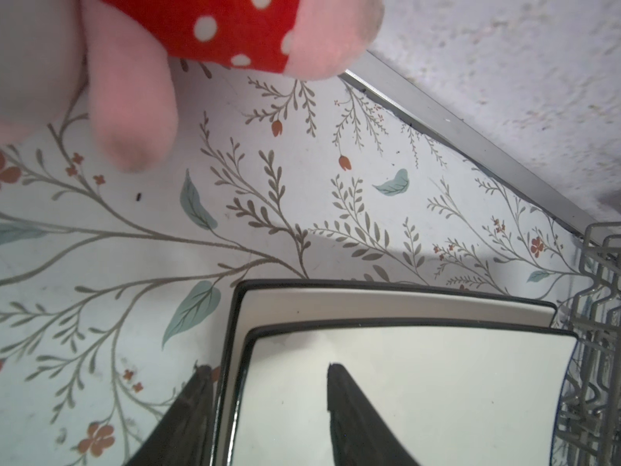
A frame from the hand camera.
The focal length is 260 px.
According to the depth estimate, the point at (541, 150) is 25.0cm from the camera.
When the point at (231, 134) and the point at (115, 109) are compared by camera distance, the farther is the point at (231, 134).
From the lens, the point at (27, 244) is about 8.6cm away.
